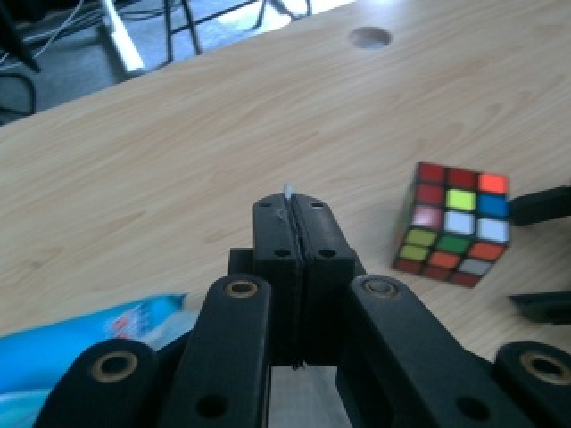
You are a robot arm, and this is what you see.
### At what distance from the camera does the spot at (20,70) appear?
1456 mm

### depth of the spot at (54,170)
351 mm

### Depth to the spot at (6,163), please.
360 mm

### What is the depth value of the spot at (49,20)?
1657 mm

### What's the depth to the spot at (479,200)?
250 mm

